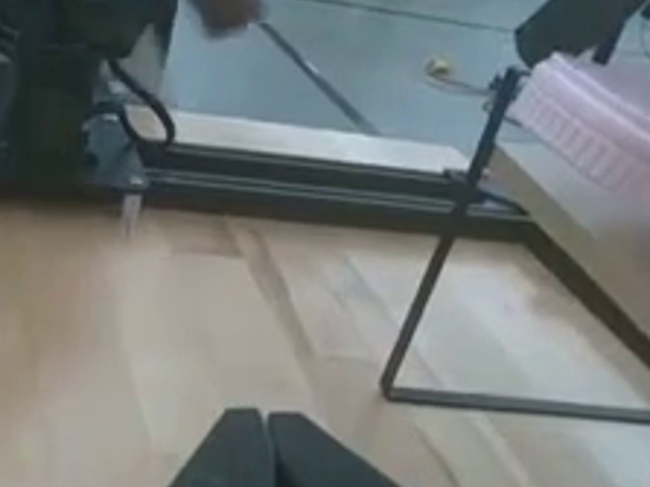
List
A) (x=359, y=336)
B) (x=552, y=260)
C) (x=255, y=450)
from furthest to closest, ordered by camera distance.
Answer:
(x=552, y=260) > (x=359, y=336) > (x=255, y=450)

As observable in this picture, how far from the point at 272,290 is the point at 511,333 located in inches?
5.95

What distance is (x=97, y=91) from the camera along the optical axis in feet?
1.920

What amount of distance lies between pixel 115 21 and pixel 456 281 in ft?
0.913

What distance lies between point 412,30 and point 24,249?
13.452ft

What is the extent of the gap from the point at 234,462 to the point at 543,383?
49.6 cm

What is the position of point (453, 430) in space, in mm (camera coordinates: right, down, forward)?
(63, 95, 493)

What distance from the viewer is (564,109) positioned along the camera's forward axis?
0.376 metres

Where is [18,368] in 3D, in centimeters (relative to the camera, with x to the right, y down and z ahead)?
(-14.5, 5.9, 43.1)

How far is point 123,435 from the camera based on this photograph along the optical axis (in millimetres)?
411

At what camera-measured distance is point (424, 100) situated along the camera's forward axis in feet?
11.903

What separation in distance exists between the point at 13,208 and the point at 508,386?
31.2cm

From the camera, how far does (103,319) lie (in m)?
0.491

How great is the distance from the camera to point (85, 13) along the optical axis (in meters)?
0.537

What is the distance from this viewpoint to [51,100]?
569mm

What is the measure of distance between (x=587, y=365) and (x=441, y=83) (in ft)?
11.014

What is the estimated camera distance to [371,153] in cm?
80.8

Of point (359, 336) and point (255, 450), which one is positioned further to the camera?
point (359, 336)

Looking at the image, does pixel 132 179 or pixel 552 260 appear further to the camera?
pixel 552 260

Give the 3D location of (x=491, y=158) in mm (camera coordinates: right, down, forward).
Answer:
(70, -36, 436)

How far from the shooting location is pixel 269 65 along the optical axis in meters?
3.561

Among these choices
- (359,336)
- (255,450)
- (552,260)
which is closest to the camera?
(255,450)
